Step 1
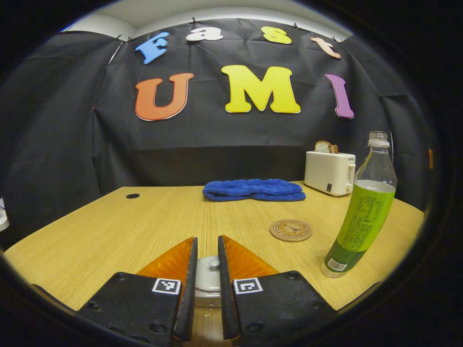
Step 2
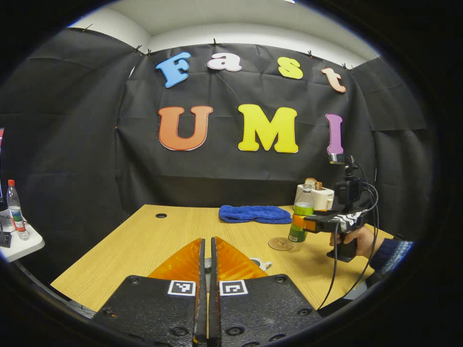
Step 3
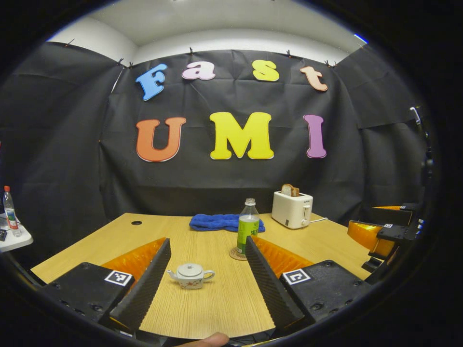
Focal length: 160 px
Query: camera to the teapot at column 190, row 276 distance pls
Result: From where the picture was taken, the teapot at column 190, row 276 is about 23.8 cm away.
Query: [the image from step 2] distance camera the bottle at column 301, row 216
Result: Measured from the camera, the bottle at column 301, row 216 is 36.5 cm away.
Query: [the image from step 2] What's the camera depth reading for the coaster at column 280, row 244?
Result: The range from the camera to the coaster at column 280, row 244 is 45.2 cm.
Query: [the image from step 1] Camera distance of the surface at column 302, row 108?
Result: Along the camera's viewing axis, the surface at column 302, row 108 is 59.2 cm out.
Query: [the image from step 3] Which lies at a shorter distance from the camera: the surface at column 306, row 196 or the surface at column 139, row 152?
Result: Between the surface at column 306, row 196 and the surface at column 139, row 152, the lens is nearest to the surface at column 306, row 196.
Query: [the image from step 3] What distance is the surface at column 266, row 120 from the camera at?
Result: In camera coordinates, the surface at column 266, row 120 has a depth of 81.2 cm.
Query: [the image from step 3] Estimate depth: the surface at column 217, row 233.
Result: From where the picture was taken, the surface at column 217, row 233 is about 59.1 cm away.
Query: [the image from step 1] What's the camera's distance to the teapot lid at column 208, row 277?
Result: The teapot lid at column 208, row 277 sits 8.4 cm from the camera.
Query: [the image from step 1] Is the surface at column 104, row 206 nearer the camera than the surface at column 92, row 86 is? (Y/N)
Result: Y.
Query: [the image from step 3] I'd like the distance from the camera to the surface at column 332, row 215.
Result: The distance between the lens and the surface at column 332, row 215 is 81.7 cm.
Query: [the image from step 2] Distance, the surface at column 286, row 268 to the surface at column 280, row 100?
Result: The surface at column 286, row 268 and the surface at column 280, row 100 are 92.1 cm apart.
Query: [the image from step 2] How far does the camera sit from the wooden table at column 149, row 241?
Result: As far as I can tell, the wooden table at column 149, row 241 is 40.1 cm from the camera.
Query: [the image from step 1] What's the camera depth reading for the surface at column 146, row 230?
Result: The depth of the surface at column 146, row 230 is 26.2 cm.
